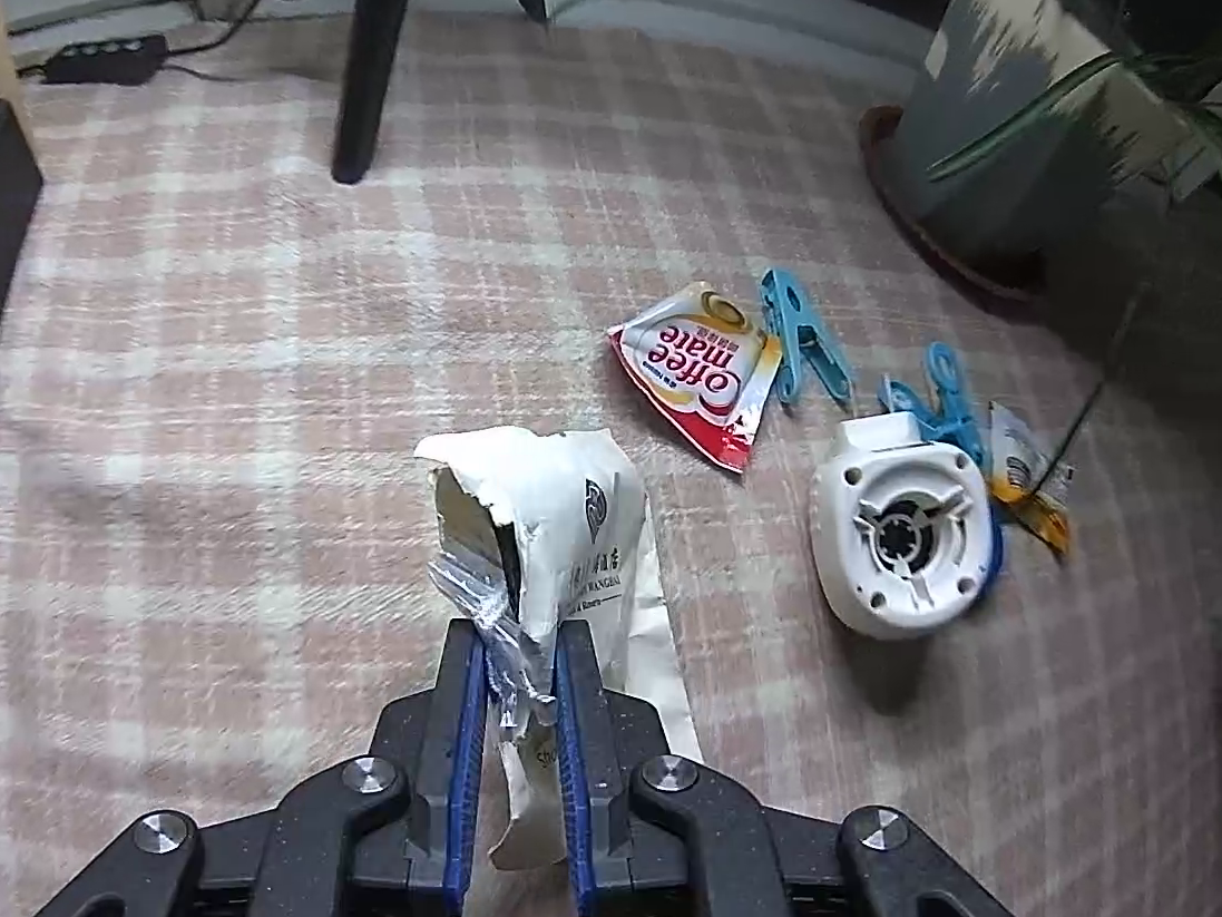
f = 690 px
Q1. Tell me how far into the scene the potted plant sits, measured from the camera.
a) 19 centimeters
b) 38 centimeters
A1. a

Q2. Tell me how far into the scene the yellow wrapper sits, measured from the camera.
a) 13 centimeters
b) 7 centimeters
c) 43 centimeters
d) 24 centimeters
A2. d

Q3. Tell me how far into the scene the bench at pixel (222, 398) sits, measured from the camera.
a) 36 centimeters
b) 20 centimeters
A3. b

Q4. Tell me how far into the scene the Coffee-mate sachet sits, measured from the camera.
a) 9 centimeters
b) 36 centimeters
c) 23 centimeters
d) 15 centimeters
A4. c

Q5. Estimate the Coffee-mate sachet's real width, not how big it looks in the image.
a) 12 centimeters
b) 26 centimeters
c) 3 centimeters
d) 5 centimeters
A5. d

